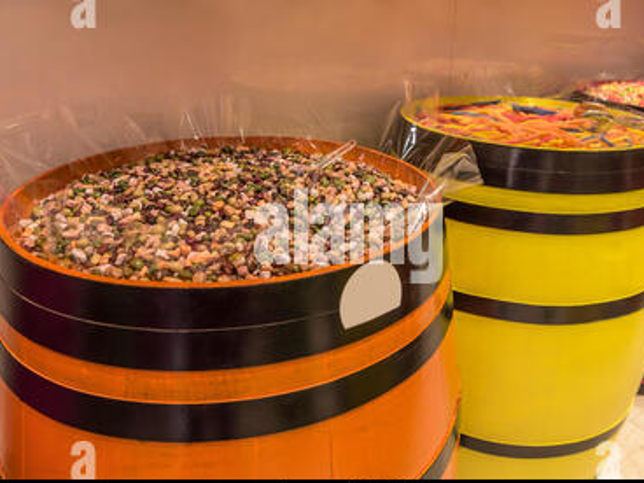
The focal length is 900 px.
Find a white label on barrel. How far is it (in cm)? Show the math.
Pixel: (370, 294)
Edges: (342, 321), (394, 268)
Size in pixels = √((394 − 342)² + (321 − 268)²) = 74 px
True size ≈ 9.4 cm
Depth = focal length × true size / size in pixels = 900 × 9.4 / 74 = 114.3 cm
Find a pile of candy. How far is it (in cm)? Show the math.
Pixel: (200, 214)
Edges: (18, 235), (413, 193)
Size in pixels = √((413 − 18)² + (235 − 193)²) = 397 px
True size ≈ 57.0 cm
Depth = focal length × true size / size in pixels = 900 × 57.0 / 397 = 129.2 cm
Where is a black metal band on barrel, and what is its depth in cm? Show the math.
Pixel: (217, 412)
Edges: (28, 405), (438, 349)
Size in pixels = √((438 − 28)² + (405 − 349)²) = 414 px
True size ≈ 50.4 cm
Depth = focal length × true size / size in pixels = 900 × 50.4 / 414 = 109.6 cm
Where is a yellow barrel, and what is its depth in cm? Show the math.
Pixel: (552, 301)
Edges: (534, 476), (559, 102)
Size in pixels = √((559 − 534)² + (476 − 102)²) = 375 px
True size ≈ 72.2 cm
Depth = focal length × true size / size in pixels = 900 × 72.2 / 375 = 173.3 cm
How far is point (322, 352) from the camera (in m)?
1.119
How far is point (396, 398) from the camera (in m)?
1.204
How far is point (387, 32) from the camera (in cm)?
211.7
